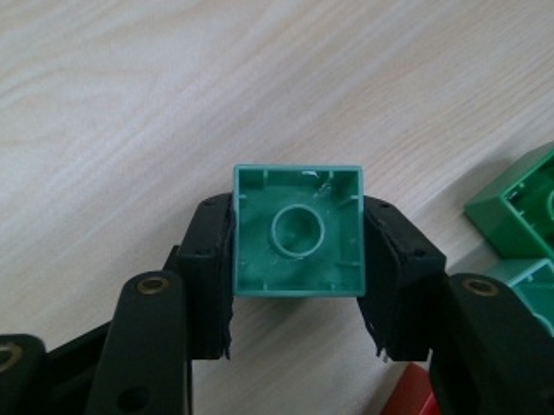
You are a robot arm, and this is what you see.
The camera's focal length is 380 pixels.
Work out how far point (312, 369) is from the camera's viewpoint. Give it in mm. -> 120
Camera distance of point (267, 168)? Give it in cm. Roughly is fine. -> 9
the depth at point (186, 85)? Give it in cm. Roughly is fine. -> 13
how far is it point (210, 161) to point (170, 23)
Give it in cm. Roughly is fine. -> 6
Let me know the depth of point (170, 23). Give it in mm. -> 137
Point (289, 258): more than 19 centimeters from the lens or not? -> nope
